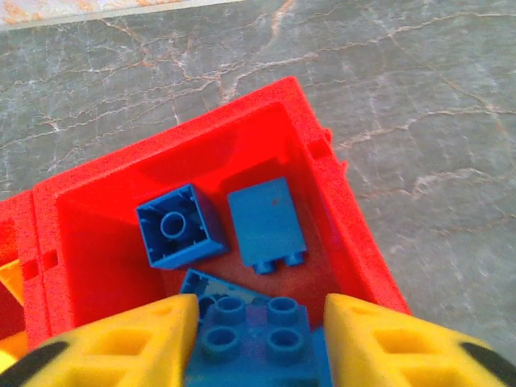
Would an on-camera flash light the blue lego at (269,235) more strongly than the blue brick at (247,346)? no
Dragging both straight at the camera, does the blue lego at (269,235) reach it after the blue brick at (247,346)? yes
